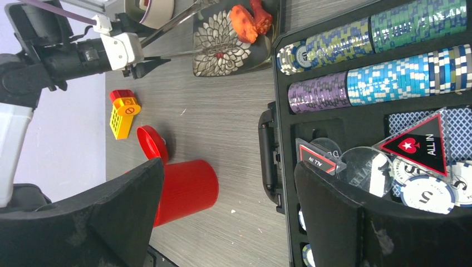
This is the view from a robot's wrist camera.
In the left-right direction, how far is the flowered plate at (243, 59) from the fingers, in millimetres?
right by 22 mm

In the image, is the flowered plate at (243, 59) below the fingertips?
no

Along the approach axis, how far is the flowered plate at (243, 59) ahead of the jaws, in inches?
11.2 in

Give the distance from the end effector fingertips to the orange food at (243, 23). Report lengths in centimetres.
31.4 cm

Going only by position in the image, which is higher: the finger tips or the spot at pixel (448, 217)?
the finger tips

